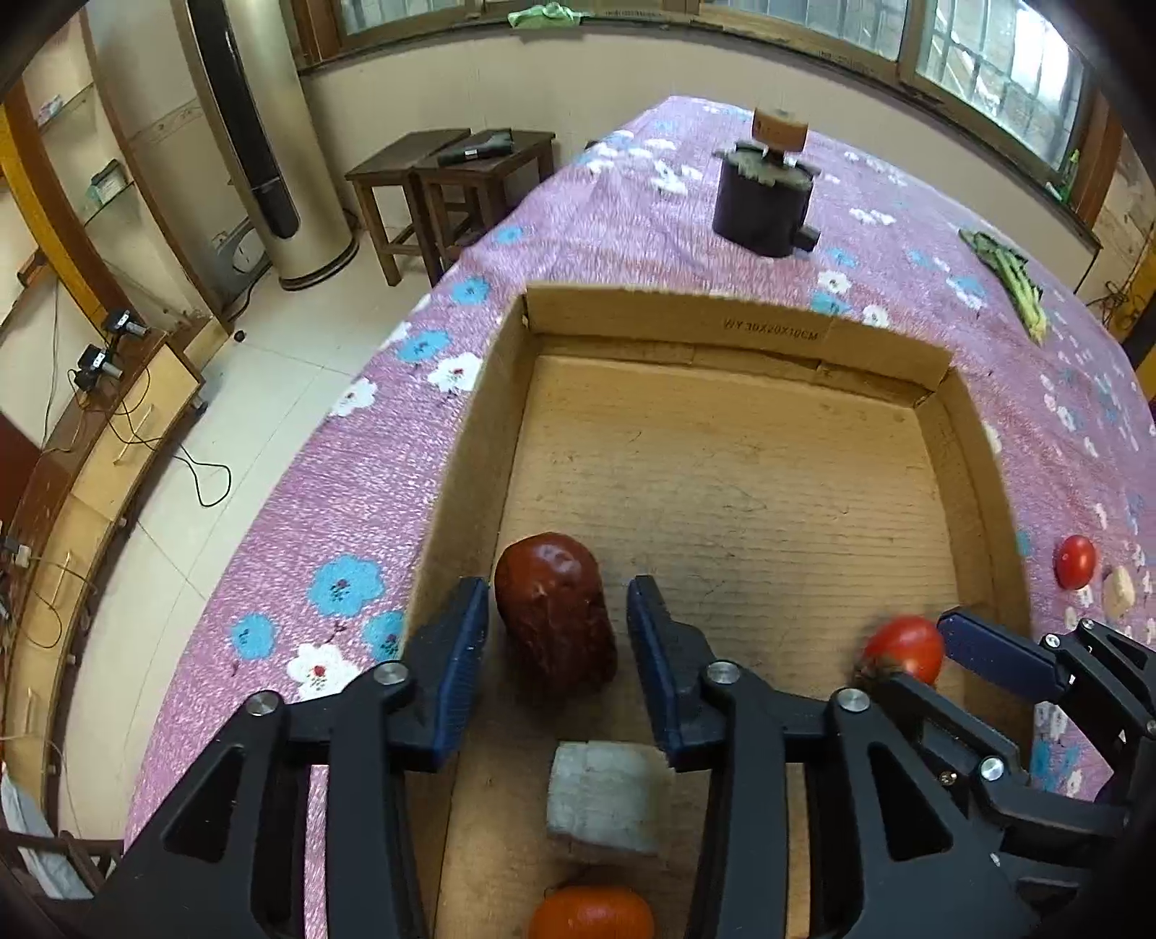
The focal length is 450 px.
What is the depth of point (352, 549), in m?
0.143
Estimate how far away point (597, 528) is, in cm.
14.8
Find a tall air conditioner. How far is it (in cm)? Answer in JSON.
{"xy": [298, 191], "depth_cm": 118.0}
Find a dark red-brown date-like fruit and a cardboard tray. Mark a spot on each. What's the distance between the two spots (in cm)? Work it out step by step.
Dark red-brown date-like fruit: at (548, 581), depth ≈ 11.2 cm
Cardboard tray: at (800, 474), depth ≈ 15.4 cm
Difference in the image plane ≈ 10.1 cm
Depth difference = 15.4 − 11.2 = 4.2 cm
Straight-line distance = √(difference in the image plane² + depth difference²) = √(10.1² + 4.2²) = 10.9 cm
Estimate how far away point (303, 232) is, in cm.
131.2
